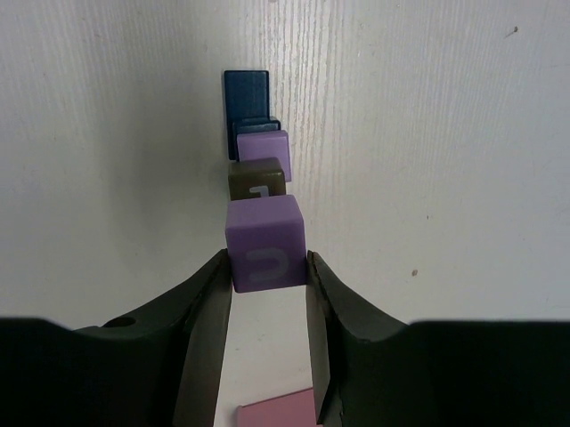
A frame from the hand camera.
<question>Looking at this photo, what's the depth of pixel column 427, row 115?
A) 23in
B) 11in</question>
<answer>B) 11in</answer>
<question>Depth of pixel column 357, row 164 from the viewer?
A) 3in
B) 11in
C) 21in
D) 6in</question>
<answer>B) 11in</answer>
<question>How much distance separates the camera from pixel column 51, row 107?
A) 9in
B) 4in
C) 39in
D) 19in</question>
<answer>A) 9in</answer>
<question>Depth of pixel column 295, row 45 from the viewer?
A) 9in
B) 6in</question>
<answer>A) 9in</answer>
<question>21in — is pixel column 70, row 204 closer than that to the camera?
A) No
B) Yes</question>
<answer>B) Yes</answer>
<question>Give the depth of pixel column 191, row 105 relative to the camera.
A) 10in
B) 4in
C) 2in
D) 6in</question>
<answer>A) 10in</answer>
